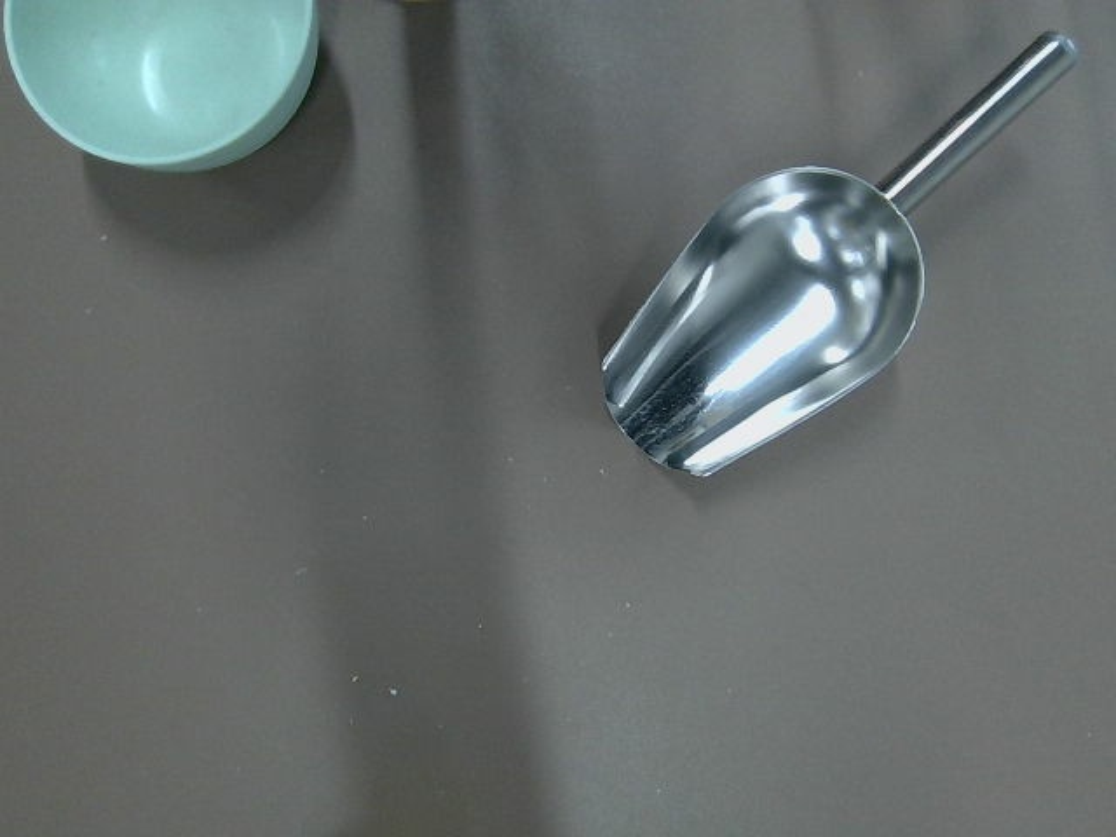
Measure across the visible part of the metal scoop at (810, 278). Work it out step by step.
True size ≈ 25.4 cm
Endpoints: (640, 449), (1056, 33)
Size in the image = √((1056 − 640)² + (449 − 33)²) = 588 px
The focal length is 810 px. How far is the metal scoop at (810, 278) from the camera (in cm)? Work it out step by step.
Distance = focal length × true size / size in the image = 810 × 25.4 / 588 = 35.0 cm
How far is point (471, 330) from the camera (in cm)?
38.9
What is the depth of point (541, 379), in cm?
38.7
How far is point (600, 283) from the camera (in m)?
0.387
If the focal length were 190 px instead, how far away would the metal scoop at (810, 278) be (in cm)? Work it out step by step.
Distance = focal length × true size / size in the image = 190 × 25.4 / 588 = 8.2 cm
